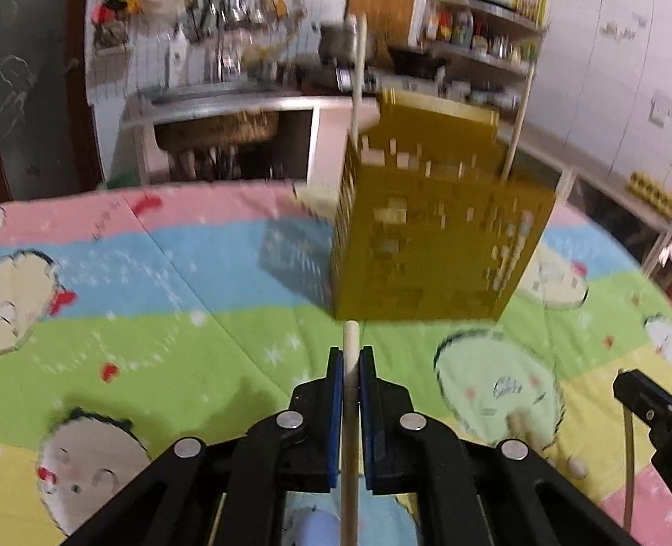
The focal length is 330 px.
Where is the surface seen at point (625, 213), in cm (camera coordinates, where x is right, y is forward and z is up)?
(146.4, 115.8, 31.3)

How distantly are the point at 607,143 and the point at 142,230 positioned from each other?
2.072 meters

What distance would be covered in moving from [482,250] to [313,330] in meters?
0.138

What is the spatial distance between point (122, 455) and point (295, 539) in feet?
0.369

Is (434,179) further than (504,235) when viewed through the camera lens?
No

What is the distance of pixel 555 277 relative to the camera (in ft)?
1.057

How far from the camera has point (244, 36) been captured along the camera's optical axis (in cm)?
110.5

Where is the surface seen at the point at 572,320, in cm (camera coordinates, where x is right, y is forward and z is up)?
(24.3, 27.2, -4.9)

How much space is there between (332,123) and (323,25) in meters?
0.459

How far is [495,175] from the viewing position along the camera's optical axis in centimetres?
26.2

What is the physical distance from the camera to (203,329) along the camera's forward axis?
0.741 feet

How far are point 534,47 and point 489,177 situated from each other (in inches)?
78.51

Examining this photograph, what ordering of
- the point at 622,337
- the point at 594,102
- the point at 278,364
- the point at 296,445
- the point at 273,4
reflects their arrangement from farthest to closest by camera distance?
the point at 594,102, the point at 273,4, the point at 622,337, the point at 278,364, the point at 296,445

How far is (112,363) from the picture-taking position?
0.619 feet

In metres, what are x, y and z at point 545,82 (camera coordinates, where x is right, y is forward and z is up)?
(1.254, 1.437, 1.170)

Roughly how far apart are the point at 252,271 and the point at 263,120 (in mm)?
898

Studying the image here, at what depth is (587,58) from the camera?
1130 millimetres

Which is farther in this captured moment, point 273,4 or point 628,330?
point 273,4

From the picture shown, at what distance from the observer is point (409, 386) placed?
0.688 feet

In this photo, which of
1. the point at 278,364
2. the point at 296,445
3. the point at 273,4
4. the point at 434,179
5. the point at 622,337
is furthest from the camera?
the point at 273,4

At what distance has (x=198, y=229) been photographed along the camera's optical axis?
0.311 meters

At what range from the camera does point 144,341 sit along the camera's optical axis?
20.8 centimetres

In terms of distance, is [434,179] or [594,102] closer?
[434,179]
